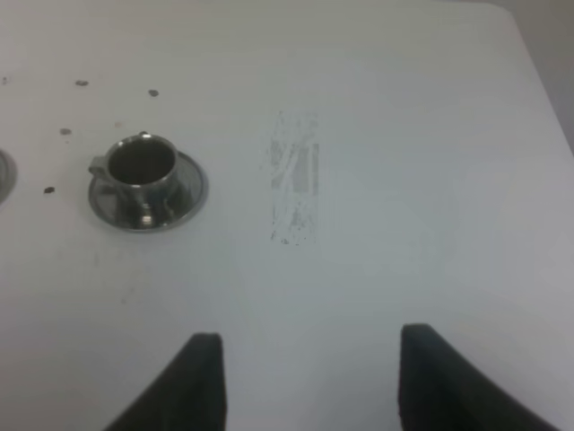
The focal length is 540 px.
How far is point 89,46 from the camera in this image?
603mm

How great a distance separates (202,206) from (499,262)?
0.254 metres

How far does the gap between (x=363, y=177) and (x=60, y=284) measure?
0.273 m

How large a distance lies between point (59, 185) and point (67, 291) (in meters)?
0.110

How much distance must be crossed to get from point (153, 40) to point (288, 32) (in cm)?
15.4

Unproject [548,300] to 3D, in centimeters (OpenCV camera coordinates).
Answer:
(20.5, 6.6, 43.7)

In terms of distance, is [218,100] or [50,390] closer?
[50,390]

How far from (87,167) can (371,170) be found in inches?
10.21

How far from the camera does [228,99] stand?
56.3 centimetres

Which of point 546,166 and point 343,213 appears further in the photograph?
point 546,166

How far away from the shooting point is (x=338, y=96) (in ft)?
1.891

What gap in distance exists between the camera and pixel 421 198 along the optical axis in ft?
1.624

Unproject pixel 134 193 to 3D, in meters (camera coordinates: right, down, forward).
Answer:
(-0.121, -0.018, 0.431)

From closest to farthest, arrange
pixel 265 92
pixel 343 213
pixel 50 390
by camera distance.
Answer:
1. pixel 50 390
2. pixel 343 213
3. pixel 265 92

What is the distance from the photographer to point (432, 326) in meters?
0.416

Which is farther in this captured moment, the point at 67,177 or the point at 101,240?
the point at 67,177

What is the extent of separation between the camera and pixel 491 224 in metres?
0.481

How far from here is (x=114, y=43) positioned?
60.8 cm

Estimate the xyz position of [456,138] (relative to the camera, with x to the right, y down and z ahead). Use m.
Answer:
(0.166, -0.077, 0.546)

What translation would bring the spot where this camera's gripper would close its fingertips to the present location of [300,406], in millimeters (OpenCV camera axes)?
(6, 99, 252)

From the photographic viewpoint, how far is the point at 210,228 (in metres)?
0.460

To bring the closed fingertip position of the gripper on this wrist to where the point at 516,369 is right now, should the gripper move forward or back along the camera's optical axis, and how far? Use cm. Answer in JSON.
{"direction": "back", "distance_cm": 1.7}

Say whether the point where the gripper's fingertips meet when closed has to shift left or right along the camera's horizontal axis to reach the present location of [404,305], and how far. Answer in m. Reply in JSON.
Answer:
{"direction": "right", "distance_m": 0.088}

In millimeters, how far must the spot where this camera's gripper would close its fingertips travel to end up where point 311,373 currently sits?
280

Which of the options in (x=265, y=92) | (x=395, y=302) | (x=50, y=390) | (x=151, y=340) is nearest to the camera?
(x=50, y=390)

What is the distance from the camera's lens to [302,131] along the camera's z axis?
0.540 metres

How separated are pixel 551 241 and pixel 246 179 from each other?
0.271 metres
